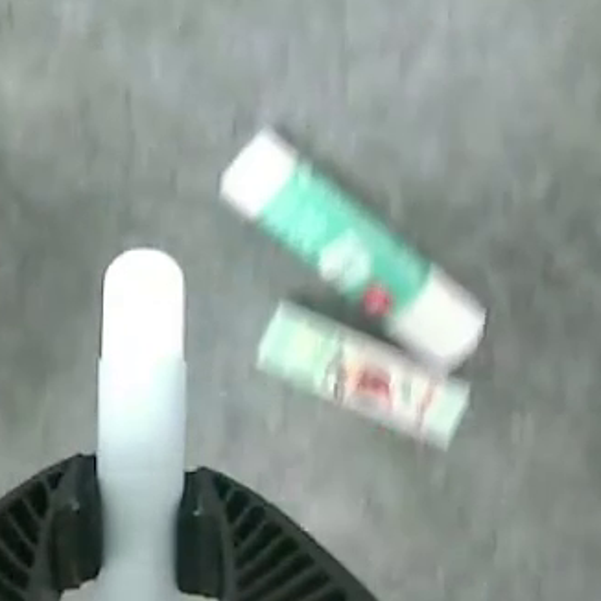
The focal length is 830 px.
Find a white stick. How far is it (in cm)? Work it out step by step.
Location: (142, 371)
Edge pixels: (103, 522), (173, 523)
Size in pixels = √((173 - 103)² + (523 - 522)²) = 70 px
Actual size ≈ 1.0 cm
Depth = focal length · actual size / size in pixels = 830 · 1.0 / 70 = 11.9 cm
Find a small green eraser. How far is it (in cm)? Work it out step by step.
Location: (332, 362)
Edge pixels: (266, 332), (460, 417)
Size in pixels = √((460 - 266)² + (417 - 332)²) = 212 px
Actual size ≈ 5.9 cm
Depth = focal length · actual size / size in pixels = 830 · 5.9 / 212 = 23.1 cm
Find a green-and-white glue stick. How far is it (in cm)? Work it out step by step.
Location: (434, 318)
Edge pixels: (237, 156), (472, 350)
Size in pixels = √((472 - 237)² + (350 - 156)²) = 305 px
Actual size ≈ 8.3 cm
Depth = focal length · actual size / size in pixels = 830 · 8.3 / 305 = 22.6 cm
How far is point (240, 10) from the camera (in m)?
0.233
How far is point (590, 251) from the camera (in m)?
0.243
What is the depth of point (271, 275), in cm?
24.0
